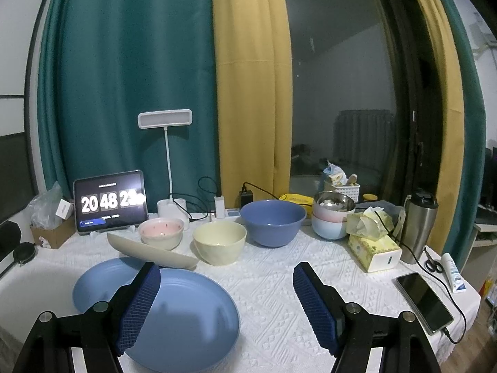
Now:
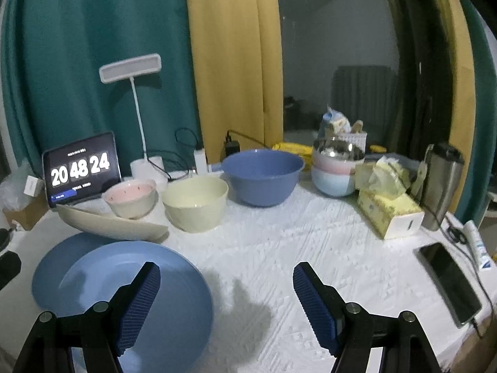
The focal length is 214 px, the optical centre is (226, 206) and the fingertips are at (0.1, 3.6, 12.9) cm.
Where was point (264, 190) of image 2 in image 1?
[273, 233]
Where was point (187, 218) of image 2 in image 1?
[213, 253]
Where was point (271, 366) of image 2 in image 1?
[281, 359]
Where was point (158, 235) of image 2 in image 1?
[192, 266]
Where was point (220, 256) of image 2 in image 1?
[239, 285]
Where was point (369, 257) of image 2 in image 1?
[355, 285]
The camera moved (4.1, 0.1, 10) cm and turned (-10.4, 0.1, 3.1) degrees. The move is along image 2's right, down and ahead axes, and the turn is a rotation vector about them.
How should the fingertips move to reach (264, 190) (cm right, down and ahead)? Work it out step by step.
In image 1: (273, 233)
Lens distortion: small
With the camera's turn undone = (273, 233) rotated by (10.4, -0.1, -3.1) degrees = (273, 191)
Disparity in x = 273 - 264 = 9 px, too small to triangulate
Estimated depth ~ 36.9 cm
Right of the camera ~ 6.8 cm
Down from the camera ~ -2.9 cm
From the fingertips = (right, down, depth) - fingertips = (6.8, -2.9, 36.9) - (0.1, 3.6, 12.9) = (6.7, -6.5, 24.0) cm
Between the fingers? no
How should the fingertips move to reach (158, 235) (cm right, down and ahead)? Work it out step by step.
In image 1: (192, 266)
Lens distortion: small
With the camera's turn undone = (192, 266) rotated by (10.4, -0.1, -3.1) degrees = (195, 227)
Disparity in x = 195 - 158 = 37 px
Pixels from centre = 195 - 226 = -31 px
Depth = (focal length * move right - pixels from centre * move ahead) / disparity = (214 * 4.1 - (-31) * 10) / 37 = (877.4 - (-310)) / 37 = 1187.4 / 37 = 32.1 cm
Right of the camera ~ -10.6 cm
Down from the camera ~ 4.6 cm
From the fingertips = (right, down, depth) - fingertips = (-10.6, 4.6, 32.1) - (0.1, 3.6, 12.9) = (-10.7, 1.0, 19.2) cm
Between the fingers? no
